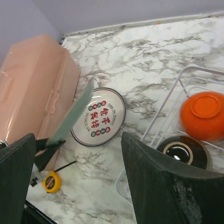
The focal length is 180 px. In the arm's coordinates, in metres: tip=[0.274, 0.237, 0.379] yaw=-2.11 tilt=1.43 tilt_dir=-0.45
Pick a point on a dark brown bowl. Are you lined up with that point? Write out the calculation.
Dark brown bowl: pixel (184, 151)
Where the gripper would land if lowered vertically: (164, 189)
Offset right in the image ≈ 0.065 m
Offset up in the image ≈ 0.053 m
Image right, in the arm's axes = (cos(yaw), sin(yaw)) = (cos(-2.11), sin(-2.11)) = (-0.513, -0.858)
Image up, in the arm's axes = (-sin(yaw), cos(yaw)) = (0.858, -0.513)
Move = offset right × image right + offset up × image up = 0.065 × (-0.513, -0.858) + 0.053 × (0.858, -0.513) = (0.012, -0.083) m
Target = tip + move = (0.274, 0.237) + (0.012, -0.083) = (0.286, 0.154) m
Length of the move = √(0.012² + (-0.083)²) = 0.084 m
Lined up (within 0.02 m)? 0.084 ≥ 0.02, so no
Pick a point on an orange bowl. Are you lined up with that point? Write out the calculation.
Orange bowl: pixel (207, 114)
Where the gripper would land if lowered vertically: (164, 189)
Offset right in the image ≈ 0.123 m
Offset up in the image ≈ 0.118 m
Image right, in the arm's axes = (cos(yaw), sin(yaw)) = (cos(-2.11), sin(-2.11)) = (-0.513, -0.858)
Image up, in the arm's axes = (-sin(yaw), cos(yaw)) = (0.858, -0.513)
Move = offset right × image right + offset up × image up = 0.123 × (-0.513, -0.858) + 0.118 × (0.858, -0.513) = (0.038, -0.166) m
Target = tip + move = (0.274, 0.237) + (0.038, -0.166) = (0.312, 0.071) m
Length of the move = √(0.038² + (-0.166)²) = 0.170 m
Lined up (within 0.02 m)? 0.170 ≥ 0.02, so no
